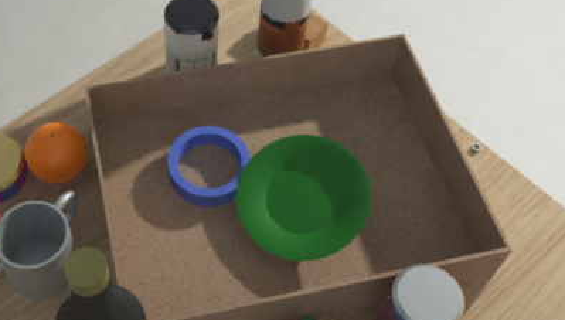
What's the camera's distance to the mug near <36, 244>? I need it in cm. A rough figure will do. It's roughly 88cm from the lens.
Depth estimate for point <257, 145>, please. I need it in cm. A rough figure will do. Close to 98cm.
From where this photo was taken, how far away is point <333, 92>? I need it in cm. A rough figure will do. Close to 104cm.
What's the distance from my viewpoint to the can near <417, 317>? I need it in cm. A rough figure will do. Close to 76cm.
Is point <172, 116> in excess of 60cm from the lens? Yes.
What's the distance from my viewpoint to point <184, 135>? I need it in cm. A rough figure will do. I'd say 95cm.
Quick check: how far is point <257, 145> from the mug near <36, 244>? I need it in cm. A rough figure will do. approx 29cm
Need depth of point <426, 112> from the camera. I need it in cm. A rough figure will do. Maybe 98cm.
